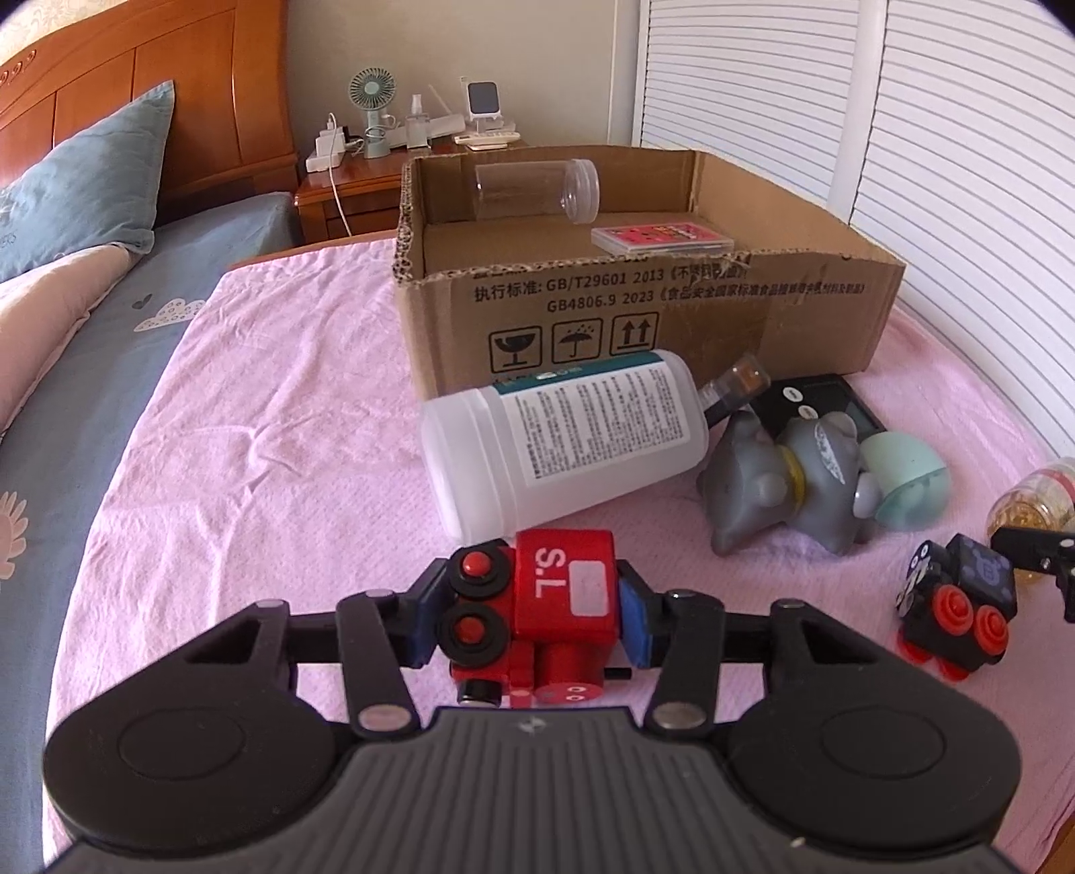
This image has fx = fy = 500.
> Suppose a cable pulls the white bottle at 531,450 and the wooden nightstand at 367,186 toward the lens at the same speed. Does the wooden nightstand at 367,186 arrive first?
no
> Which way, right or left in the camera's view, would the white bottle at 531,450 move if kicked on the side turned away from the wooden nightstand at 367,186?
left
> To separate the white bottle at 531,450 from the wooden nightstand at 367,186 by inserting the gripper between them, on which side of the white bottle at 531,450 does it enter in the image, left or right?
left
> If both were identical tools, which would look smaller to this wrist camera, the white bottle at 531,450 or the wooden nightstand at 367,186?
the wooden nightstand
